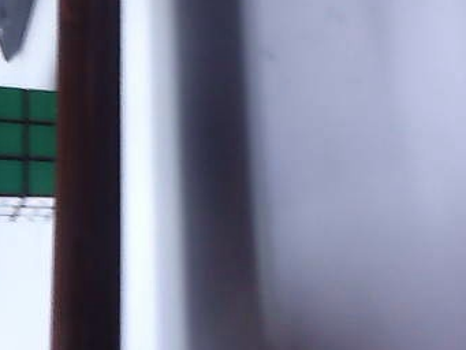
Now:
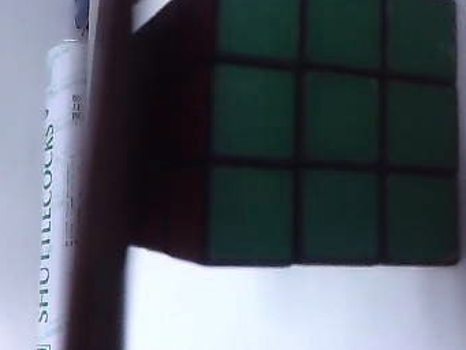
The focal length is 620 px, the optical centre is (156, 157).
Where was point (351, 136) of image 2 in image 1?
[9, 148]
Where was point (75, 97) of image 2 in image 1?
out of view
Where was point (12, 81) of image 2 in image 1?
out of view
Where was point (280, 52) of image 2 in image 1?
out of view
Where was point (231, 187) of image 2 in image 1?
out of view
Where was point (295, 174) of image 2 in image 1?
out of view
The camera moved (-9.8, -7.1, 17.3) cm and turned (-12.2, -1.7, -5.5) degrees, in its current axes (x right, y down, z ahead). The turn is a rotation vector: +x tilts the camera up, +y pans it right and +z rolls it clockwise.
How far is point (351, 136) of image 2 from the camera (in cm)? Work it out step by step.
Same point in image 1: (9, 148)
Lens distortion: small
Corrected for the turn = (9, 148) rotated by (12.2, 1.7, 5.5) degrees = (32, 1)
Shift in x = 32 - 351 = -319 px
Pixels from centre = 32 - 156 = -124 px
Depth = (focal length · move right - pixels from centre · move ahead) / shift = (620 · (-9.8) - (-124) · 17.3) / (-319) = (-6076 - (-2145.2)) / (-319) = -3930.8 / (-319) = 12.3 cm
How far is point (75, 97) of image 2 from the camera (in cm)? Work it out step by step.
Same point in image 1: out of view, so can't triangulate
Depth ≈ 60.6 cm
